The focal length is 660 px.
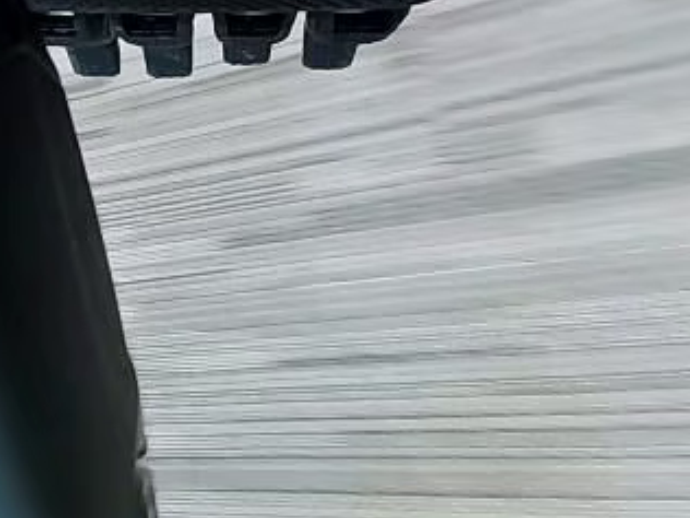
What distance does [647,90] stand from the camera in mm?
624

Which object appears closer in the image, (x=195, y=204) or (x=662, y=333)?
(x=662, y=333)

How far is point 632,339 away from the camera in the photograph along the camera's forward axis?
572mm

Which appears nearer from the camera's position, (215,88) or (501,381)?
(501,381)

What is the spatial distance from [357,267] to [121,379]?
57.9cm

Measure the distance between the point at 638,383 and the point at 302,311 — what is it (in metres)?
0.28

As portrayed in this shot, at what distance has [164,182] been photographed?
0.73m

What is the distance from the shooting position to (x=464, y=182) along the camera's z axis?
642 millimetres

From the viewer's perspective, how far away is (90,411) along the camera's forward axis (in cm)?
5.8

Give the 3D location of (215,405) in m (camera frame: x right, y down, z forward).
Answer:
(-0.126, 0.141, 0.634)

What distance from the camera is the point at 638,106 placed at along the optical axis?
0.62 metres

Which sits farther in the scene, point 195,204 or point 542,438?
point 195,204

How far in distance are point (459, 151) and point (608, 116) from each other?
12.6 cm

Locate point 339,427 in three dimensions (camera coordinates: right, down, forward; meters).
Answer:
(-0.007, 0.148, 0.604)

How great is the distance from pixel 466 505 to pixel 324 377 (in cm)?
15.2

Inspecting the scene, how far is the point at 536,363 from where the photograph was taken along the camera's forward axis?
0.58 meters

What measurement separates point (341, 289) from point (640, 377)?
246 millimetres

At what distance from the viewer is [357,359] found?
617 mm

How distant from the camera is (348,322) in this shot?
2.066ft

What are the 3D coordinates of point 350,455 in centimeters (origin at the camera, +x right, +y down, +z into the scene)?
(0.2, 16.9, 59.5)

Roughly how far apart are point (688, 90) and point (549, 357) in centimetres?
25.8
